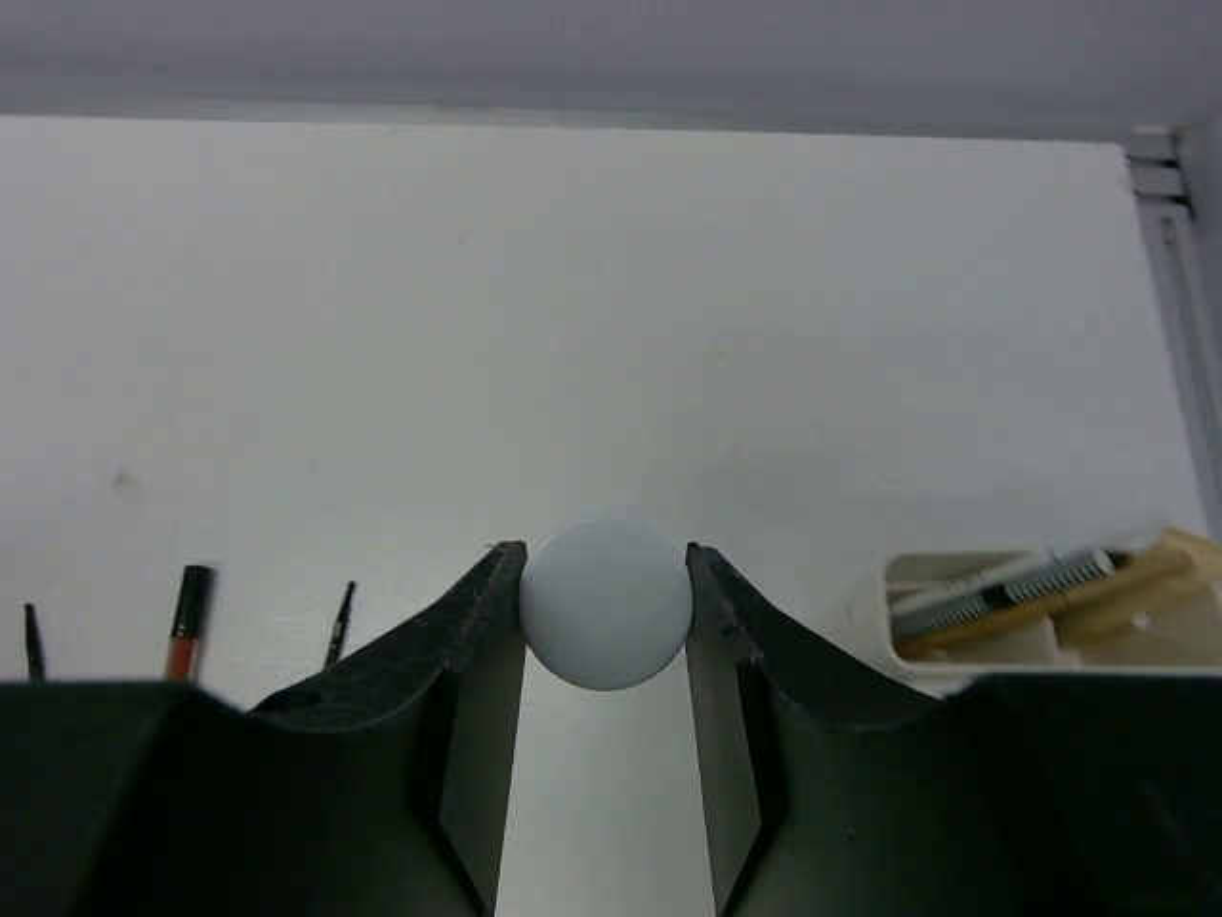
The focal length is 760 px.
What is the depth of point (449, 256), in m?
0.47
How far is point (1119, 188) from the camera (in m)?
0.49
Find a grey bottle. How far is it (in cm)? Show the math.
Position in the image: (604, 616)
Edges: (606, 518), (606, 690)
Size in pixels = 690 - 518 = 172 px
Real size ≈ 2.9 cm
Distance = focal length · real size / size in pixels = 760 · 2.9 / 172 = 12.8 cm
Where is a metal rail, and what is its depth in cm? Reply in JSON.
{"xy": [1175, 230], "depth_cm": 50.1}
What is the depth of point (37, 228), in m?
0.48
